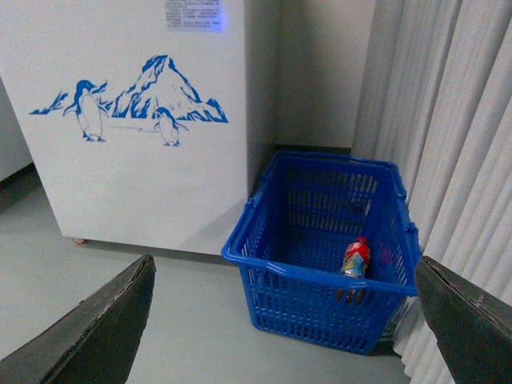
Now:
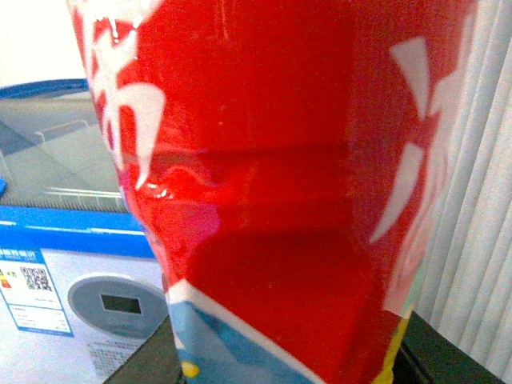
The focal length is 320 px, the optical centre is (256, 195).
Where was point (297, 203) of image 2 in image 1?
out of view
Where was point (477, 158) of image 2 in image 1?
out of view
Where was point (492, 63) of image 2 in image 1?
out of view
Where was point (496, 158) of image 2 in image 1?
out of view
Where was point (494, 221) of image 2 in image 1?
out of view
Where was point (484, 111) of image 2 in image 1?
out of view
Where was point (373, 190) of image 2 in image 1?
out of view
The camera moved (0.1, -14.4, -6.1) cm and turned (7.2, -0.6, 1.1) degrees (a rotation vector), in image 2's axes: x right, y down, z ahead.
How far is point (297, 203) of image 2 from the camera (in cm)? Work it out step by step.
In image 1: out of view, so can't triangulate
Depth by eye ~ 5.9 cm
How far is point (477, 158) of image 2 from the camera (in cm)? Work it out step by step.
In image 1: out of view, so can't triangulate
Depth by eye ~ 47.8 cm
